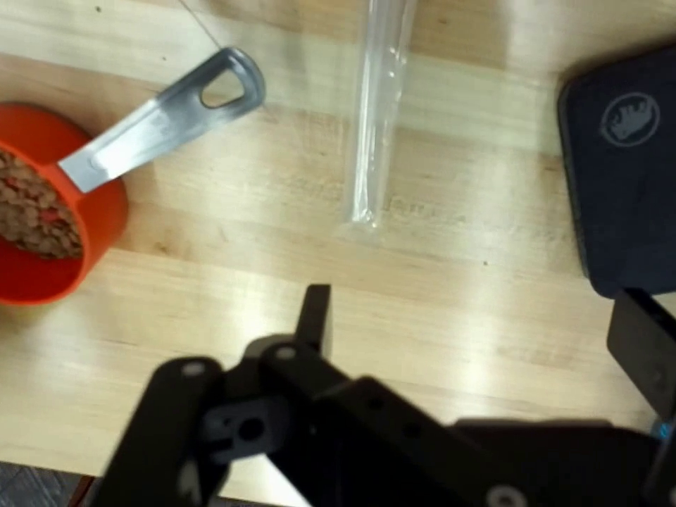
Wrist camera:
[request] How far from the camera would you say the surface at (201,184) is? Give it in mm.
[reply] 219 mm.
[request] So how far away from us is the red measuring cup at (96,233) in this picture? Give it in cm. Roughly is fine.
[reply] 20 cm.
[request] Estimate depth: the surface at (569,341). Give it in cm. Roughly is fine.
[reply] 24 cm.
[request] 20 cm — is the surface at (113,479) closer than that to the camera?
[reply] Yes.
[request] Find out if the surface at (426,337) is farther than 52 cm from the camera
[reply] No.
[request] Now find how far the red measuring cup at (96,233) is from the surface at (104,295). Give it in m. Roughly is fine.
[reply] 0.07 m.
